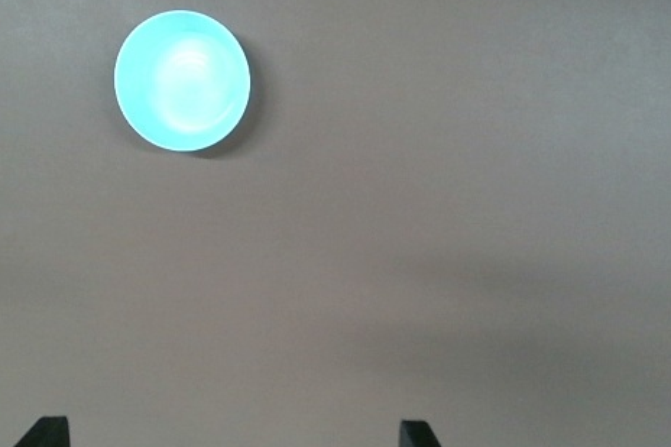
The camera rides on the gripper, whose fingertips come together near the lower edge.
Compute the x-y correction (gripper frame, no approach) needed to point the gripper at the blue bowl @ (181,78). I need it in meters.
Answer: 0.075 m left, 0.158 m up.
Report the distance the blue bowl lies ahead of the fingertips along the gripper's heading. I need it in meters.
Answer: 0.384 m.
